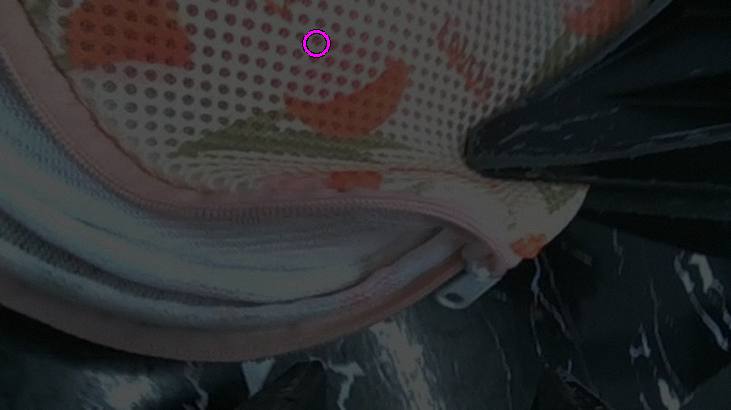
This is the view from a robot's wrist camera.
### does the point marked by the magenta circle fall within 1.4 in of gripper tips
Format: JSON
{"result": false}

